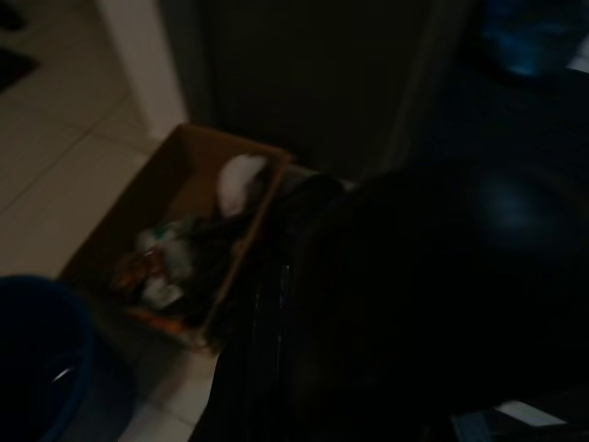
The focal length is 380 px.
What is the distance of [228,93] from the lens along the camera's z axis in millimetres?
842

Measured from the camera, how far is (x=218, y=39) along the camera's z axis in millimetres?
751

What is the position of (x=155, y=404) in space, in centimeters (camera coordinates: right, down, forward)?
(-25.1, 32.4, 64.3)

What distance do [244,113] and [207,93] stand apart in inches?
3.68

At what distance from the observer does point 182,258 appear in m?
0.71

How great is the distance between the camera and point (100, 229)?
0.64 meters

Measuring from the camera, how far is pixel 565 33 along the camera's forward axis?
41.03 inches

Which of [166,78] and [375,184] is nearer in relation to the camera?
[375,184]

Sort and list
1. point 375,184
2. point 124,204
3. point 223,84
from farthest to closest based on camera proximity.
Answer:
point 223,84
point 124,204
point 375,184

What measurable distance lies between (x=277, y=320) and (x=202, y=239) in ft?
2.24

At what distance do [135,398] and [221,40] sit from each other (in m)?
0.70

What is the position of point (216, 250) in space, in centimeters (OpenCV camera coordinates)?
(-15.9, 6.2, 72.4)

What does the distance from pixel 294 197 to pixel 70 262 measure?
421mm

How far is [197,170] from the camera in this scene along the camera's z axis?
87.5 cm

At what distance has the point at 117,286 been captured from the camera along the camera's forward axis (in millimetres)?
676

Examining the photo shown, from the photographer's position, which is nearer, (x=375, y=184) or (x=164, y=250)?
(x=375, y=184)

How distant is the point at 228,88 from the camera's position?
0.83 meters

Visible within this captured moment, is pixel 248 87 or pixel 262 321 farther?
pixel 248 87

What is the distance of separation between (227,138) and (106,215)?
283 millimetres

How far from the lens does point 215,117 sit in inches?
35.48

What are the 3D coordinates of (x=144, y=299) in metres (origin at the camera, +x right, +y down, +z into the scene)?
(-0.276, 0.145, 0.665)

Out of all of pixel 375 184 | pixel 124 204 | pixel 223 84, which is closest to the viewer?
pixel 375 184

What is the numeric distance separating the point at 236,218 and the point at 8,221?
51.9 cm
